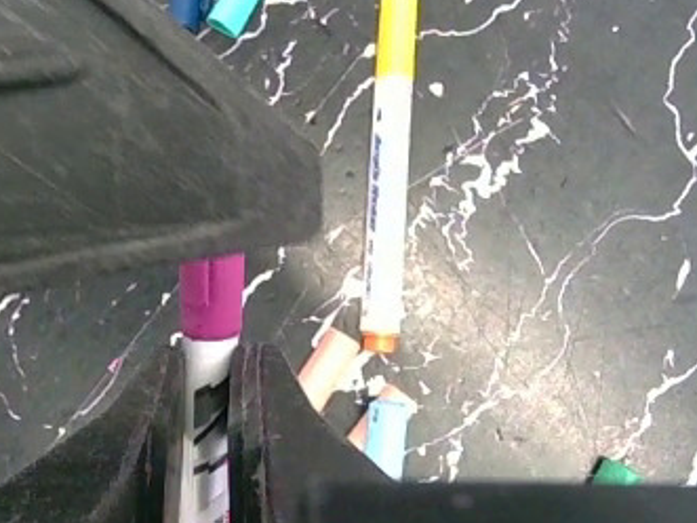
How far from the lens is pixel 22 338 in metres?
0.284

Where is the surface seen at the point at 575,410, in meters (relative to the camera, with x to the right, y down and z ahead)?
(0.074, 0.049, 0.283)

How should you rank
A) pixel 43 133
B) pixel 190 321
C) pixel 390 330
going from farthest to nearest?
1. pixel 390 330
2. pixel 190 321
3. pixel 43 133

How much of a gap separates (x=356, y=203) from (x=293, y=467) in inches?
8.08

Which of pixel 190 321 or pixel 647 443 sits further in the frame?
pixel 647 443

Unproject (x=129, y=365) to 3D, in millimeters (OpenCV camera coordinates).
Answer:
(-77, 36, 283)

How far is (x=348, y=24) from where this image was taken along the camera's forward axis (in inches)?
11.51

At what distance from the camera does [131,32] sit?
0.090 meters

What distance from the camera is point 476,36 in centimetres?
29.2

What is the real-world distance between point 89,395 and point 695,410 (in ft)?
0.668

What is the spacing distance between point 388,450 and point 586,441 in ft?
0.220

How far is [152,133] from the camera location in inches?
3.69

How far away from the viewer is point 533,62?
292mm

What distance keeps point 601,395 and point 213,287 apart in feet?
0.609

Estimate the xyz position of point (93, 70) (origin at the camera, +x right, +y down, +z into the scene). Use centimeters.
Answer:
(-2.8, -2.1, 8.9)

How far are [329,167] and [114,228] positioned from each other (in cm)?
19.7

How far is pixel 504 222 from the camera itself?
0.943ft

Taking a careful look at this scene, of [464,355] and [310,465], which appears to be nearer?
[310,465]

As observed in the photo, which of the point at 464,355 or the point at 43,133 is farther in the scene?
the point at 464,355

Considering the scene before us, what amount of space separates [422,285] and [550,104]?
76mm

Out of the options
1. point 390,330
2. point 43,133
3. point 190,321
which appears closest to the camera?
point 43,133

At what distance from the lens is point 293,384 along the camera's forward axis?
0.119 meters

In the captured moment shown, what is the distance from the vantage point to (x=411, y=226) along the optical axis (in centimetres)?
28.7
